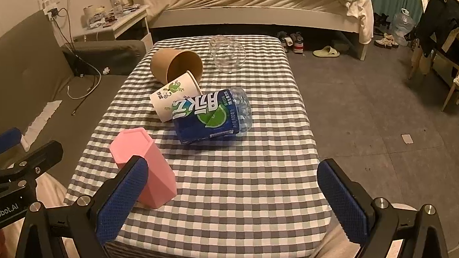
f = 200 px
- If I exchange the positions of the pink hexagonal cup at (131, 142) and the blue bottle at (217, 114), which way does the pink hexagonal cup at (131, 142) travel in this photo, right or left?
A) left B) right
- B) right
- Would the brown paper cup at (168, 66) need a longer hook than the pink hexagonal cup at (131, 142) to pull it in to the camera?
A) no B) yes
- B) yes
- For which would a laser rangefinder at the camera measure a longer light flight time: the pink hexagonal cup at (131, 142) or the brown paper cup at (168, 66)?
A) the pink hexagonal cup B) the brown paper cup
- B) the brown paper cup
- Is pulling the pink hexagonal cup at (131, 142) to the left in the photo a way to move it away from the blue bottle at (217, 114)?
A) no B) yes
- B) yes
